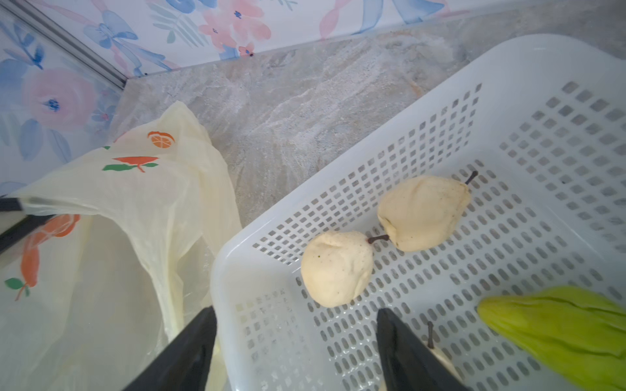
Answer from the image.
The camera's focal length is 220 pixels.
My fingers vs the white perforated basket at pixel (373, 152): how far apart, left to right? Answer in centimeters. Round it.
Right: 7 cm.
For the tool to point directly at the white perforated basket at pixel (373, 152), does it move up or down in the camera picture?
Up.
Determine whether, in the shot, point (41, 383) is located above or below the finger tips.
Below.
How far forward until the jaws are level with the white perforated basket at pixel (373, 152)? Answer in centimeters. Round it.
14 cm.
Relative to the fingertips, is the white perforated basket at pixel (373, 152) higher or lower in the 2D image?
Higher.
